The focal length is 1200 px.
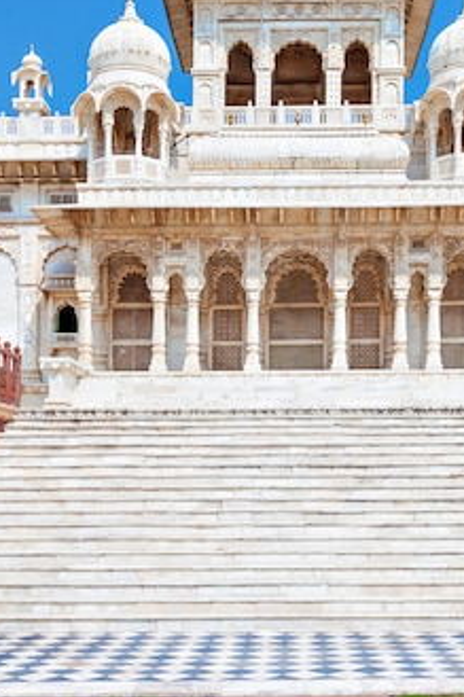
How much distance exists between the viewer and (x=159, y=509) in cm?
1860

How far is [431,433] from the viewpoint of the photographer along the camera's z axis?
20.7 meters

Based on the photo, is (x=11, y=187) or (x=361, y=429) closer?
(x=361, y=429)

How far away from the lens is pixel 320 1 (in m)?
34.9

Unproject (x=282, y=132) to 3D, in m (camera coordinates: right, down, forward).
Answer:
(1.44, -6.15, 33.92)

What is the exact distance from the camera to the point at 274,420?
854 inches

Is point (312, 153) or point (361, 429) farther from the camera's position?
point (312, 153)

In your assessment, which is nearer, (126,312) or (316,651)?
(316,651)

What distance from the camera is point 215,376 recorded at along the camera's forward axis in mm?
28100

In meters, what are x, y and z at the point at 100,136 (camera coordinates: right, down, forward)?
(-3.68, -5.94, 33.61)

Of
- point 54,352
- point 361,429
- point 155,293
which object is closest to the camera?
point 361,429

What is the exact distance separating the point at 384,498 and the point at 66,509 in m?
4.85

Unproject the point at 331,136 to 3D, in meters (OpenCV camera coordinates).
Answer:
(2.82, -6.01, 33.76)

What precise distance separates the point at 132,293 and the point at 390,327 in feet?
22.9

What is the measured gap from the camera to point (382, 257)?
31371mm

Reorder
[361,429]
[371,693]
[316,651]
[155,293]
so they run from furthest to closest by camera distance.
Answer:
[155,293] > [361,429] > [316,651] > [371,693]

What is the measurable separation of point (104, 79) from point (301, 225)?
751cm

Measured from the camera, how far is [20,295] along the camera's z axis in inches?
1452

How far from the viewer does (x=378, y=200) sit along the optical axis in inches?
1155

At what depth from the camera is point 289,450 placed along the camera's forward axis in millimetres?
20425

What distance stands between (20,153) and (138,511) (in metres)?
20.8

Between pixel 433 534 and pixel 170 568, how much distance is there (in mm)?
3837

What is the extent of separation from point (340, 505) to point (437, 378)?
8975mm
